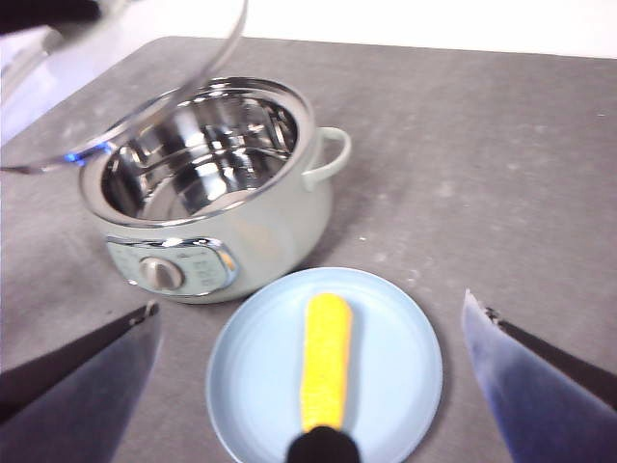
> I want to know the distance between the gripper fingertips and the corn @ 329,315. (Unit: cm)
25.4 cm
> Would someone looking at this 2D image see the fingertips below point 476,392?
no
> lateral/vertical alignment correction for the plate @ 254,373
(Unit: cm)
5.6 cm left; 19.1 cm down
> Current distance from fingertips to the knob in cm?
28.4 cm
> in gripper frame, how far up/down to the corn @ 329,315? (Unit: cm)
13.7 cm down
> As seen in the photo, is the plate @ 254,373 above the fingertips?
no
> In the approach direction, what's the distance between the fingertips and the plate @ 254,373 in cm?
20.5 cm
